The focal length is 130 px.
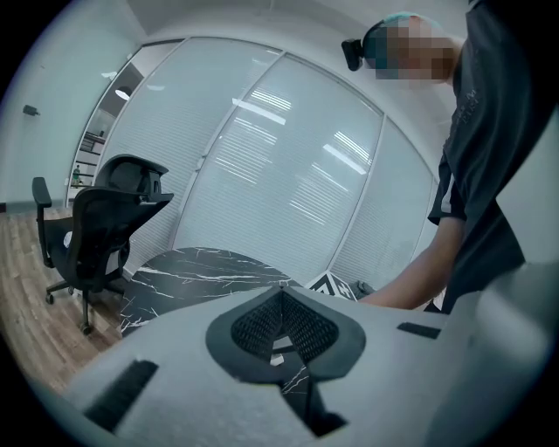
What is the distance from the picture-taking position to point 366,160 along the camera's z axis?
2.883 feet

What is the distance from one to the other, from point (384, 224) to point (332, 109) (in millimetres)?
1046

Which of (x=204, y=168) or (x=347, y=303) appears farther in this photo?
(x=204, y=168)

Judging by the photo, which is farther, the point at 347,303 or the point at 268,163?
the point at 268,163

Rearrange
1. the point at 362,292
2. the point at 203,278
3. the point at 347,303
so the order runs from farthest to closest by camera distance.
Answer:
1. the point at 362,292
2. the point at 203,278
3. the point at 347,303

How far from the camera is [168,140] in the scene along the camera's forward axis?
63.5cm

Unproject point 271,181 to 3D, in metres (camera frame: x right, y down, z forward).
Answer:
(-0.055, -0.256, 0.790)

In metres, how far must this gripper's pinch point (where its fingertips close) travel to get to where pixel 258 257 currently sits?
0.76

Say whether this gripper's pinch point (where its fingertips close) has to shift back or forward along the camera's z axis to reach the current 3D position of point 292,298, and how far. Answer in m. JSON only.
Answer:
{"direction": "back", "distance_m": 0.019}

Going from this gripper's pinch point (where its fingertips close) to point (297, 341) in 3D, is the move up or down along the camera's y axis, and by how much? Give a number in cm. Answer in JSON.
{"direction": "down", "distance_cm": 3.8}

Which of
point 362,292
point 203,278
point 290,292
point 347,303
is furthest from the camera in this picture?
point 362,292

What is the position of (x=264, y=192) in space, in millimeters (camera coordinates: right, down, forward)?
(-97, -185, 792)

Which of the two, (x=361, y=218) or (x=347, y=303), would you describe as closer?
(x=347, y=303)

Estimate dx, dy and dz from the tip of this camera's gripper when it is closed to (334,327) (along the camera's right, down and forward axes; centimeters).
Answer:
(2.0, 0.1, -5.5)

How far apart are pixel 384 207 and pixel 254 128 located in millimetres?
1182

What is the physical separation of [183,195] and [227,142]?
430mm

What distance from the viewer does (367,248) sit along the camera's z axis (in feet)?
3.18

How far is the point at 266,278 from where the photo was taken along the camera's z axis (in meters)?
0.66

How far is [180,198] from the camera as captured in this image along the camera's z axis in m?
0.70

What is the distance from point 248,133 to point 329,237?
2.922ft

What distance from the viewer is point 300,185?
2.697ft

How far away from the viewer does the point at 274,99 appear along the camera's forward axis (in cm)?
72.4

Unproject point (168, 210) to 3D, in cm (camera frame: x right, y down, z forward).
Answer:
(-72.2, -7.6, 69.9)

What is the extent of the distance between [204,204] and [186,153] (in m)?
0.36

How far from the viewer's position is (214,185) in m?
0.74

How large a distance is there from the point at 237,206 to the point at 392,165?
4.466ft

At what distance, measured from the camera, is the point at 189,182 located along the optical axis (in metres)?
0.70
